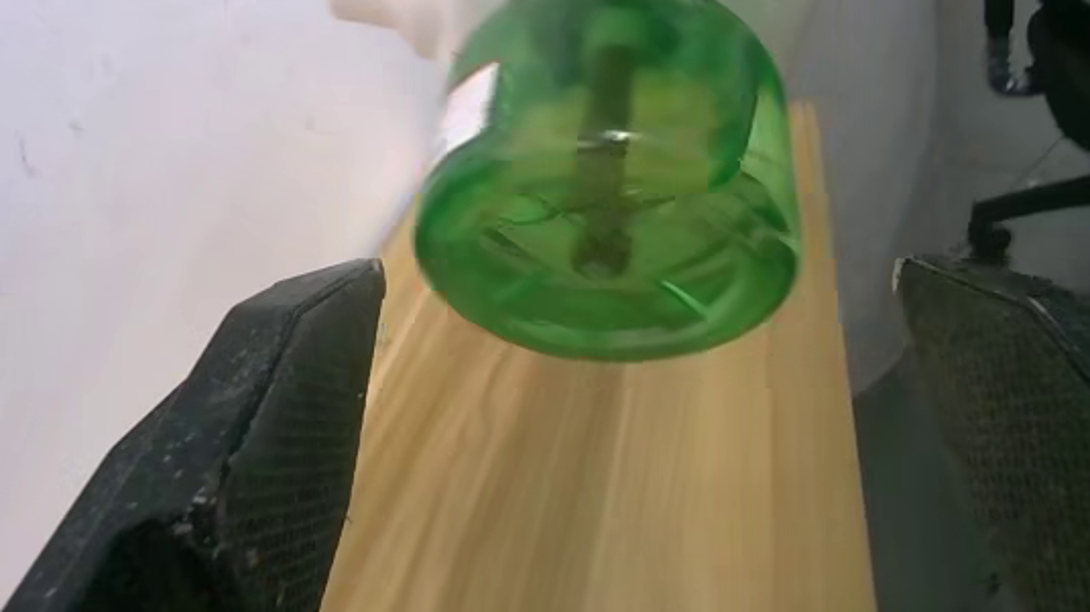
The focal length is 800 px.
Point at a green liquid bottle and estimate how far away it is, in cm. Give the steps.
Pixel: (611, 210)
Opposite edges: (440, 162), (790, 162)
Size in pixels = 790 - 440 = 350 px
Real size ≈ 4.0 cm
Distance from the camera = focal length × real size / size in pixels = 800 × 4.0 / 350 = 9.1 cm
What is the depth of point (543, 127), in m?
0.085
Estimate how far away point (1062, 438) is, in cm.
7.1
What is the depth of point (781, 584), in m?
0.266
